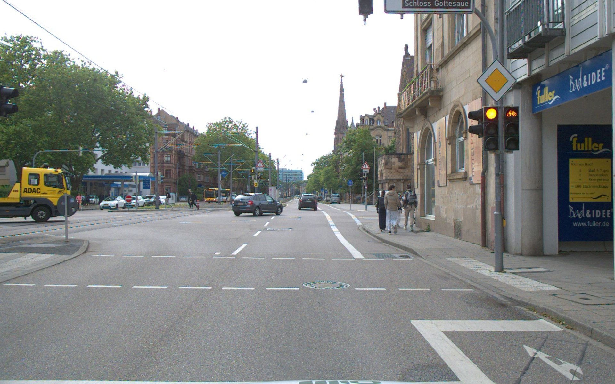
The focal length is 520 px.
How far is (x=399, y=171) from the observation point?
72.2m

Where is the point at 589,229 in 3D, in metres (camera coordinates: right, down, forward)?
(6.62, 0.92, 12.35)

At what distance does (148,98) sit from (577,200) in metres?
75.6

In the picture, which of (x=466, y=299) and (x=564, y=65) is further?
(x=564, y=65)

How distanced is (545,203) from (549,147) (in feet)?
4.15

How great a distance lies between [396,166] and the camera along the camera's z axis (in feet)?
237

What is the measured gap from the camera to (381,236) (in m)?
19.1

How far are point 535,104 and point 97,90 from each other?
212 ft

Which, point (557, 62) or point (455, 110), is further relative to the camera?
point (455, 110)

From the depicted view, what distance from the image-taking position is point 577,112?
12320 mm

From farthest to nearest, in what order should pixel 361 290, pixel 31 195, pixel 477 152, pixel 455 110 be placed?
pixel 31 195 > pixel 455 110 > pixel 477 152 > pixel 361 290

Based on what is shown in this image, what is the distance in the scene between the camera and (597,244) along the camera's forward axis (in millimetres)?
12632

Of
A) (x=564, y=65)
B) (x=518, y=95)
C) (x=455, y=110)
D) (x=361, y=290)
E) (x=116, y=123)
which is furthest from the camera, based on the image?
(x=116, y=123)

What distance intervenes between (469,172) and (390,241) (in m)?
3.57

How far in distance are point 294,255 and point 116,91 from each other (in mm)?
70308

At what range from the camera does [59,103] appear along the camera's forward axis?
75.0 meters

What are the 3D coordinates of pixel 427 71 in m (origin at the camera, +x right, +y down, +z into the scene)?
(3.98, -3.87, 17.86)

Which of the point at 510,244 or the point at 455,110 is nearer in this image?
the point at 510,244

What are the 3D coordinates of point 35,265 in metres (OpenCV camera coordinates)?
(-5.43, 1.43, 10.13)

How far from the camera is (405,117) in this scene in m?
22.6

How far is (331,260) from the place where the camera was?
38.9 feet

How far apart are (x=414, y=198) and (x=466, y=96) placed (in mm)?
6125

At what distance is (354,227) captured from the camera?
24.3 metres
